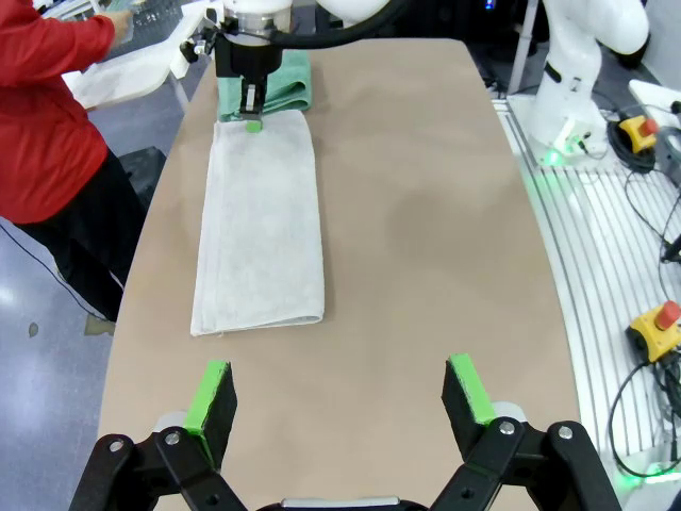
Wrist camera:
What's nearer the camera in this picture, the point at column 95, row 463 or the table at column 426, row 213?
point at column 95, row 463
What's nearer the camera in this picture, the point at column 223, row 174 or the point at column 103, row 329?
point at column 223, row 174
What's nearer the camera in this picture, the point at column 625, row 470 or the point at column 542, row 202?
point at column 625, row 470
